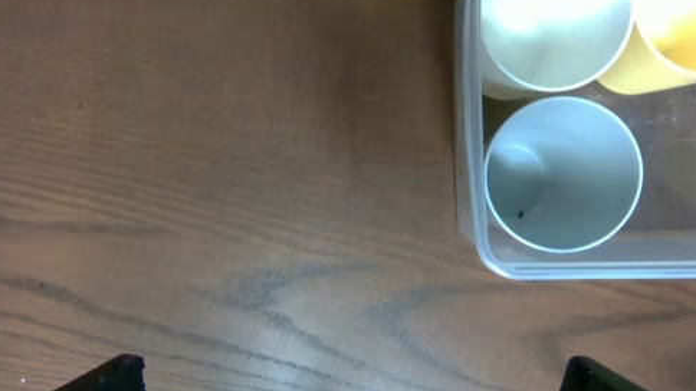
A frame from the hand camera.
Operator: what depth is point (673,42) at
Measure in m. Answer in JSON.
Robot: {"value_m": 0.275}
Operator: Where along the depth axis is point (304,201), counting from the camera? Measure in m. Answer in JSON.
Robot: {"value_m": 0.316}
Operator: Checking: how far is point (558,273) from my camera right now? Measure in m. Answer in JSON.
Robot: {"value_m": 0.230}
Operator: From where the camera sits, does point (590,148) lie nearer than point (509,365)? Answer in JSON.
Robot: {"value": true}
Operator: Find the distance between point (226,35) and the camera. Measure in m. Answer in JSON.
Robot: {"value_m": 0.318}
Operator: How far off is point (368,53) from whoever took this picture? Measure in m. Answer in JSON.
Robot: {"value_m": 0.317}
